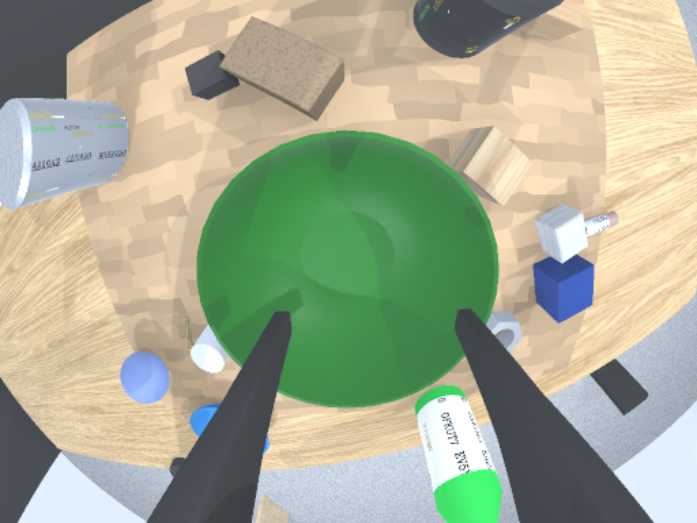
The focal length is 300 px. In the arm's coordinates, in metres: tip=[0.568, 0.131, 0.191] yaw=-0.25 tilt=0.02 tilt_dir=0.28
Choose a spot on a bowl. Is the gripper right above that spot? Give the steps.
Bowl: pixel (349, 264)
Where the gripper would land: (363, 250)
Offset right in the picture ≈ -0.012 m
Offset up in the picture ≈ -0.011 m
Picture right, in the arm's axes = (cos(yaw), sin(yaw)) = (cos(-0.25), sin(-0.25)) = (0.969, -0.247)
Picture up, in the arm's axes = (-sin(yaw), cos(yaw)) = (0.247, 0.969)
Move = offset right × picture right + offset up × picture up = -0.012 × (0.969, -0.247) + (-0.011) × (0.247, 0.969) = (-0.014, -0.008) m
Goal = tip + move = (0.568, 0.131) + (-0.014, -0.008) = (0.554, 0.123) m
Distance to move = √((-0.014)² + (-0.008)²) = 0.016 m
Lined up (within 0.02 m)? 0.016 < 0.02, so yes
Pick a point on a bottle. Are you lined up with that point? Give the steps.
Bottle: pixel (458, 458)
Where the gripper would land: (363, 250)
Offset right in the picture ≈ 0.077 m
Offset up in the picture ≈ -0.153 m
Picture right, in the arm's axes = (cos(yaw), sin(yaw)) = (cos(-0.25), sin(-0.25)) = (0.969, -0.247)
Picture up, in the arm's axes = (-sin(yaw), cos(yaw)) = (0.247, 0.969)
Move = offset right × picture right + offset up × picture up = 0.077 × (0.969, -0.247) + (-0.153) × (0.247, 0.969) = (0.037, -0.167) m
Goal = tip + move = (0.568, 0.131) + (0.037, -0.167) = (0.605, -0.036) m
Distance to move = √(0.037² + (-0.167)²) = 0.171 m
Lined up (within 0.02 m)? 0.171 ≥ 0.02, so no
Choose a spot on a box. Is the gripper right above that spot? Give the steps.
Box: pixel (285, 67)
Where the gripper would land: (363, 250)
Offset right in the picture ≈ -0.045 m
Offset up in the picture ≈ 0.123 m
Picture right, in the arm's axes = (cos(yaw), sin(yaw)) = (cos(-0.25), sin(-0.25)) = (0.969, -0.247)
Picture up, in the arm's axes = (-sin(yaw), cos(yaw)) = (0.247, 0.969)
Move = offset right × picture right + offset up × picture up = -0.045 × (0.969, -0.247) + 0.123 × (0.247, 0.969) = (-0.013, 0.130) m
Goal = tip + move = (0.568, 0.131) + (-0.013, 0.130) = (0.555, 0.261) m
Distance to move = √((-0.013)² + 0.130²) = 0.131 m
Lined up (within 0.02 m)? 0.131 ≥ 0.02, so no
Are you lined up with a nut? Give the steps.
Nut: pixel (505, 322)
Where the gripper would land: (363, 250)
Offset right in the picture ≈ 0.125 m
Offset up in the picture ≈ -0.061 m
Picture right, in the arm's axes = (cos(yaw), sin(yaw)) = (cos(-0.25), sin(-0.25)) = (0.969, -0.247)
Picture up, in the arm's axes = (-sin(yaw), cos(yaw)) = (0.247, 0.969)
Move = offset right × picture right + offset up × picture up = 0.125 × (0.969, -0.247) + (-0.061) × (0.247, 0.969) = (0.106, -0.090) m
Goal = tip + move = (0.568, 0.131) + (0.106, -0.090) = (0.674, 0.041) m
Distance to move = √(0.106² + (-0.090)²) = 0.139 m
Lined up (within 0.02 m)? 0.139 ≥ 0.02, so no
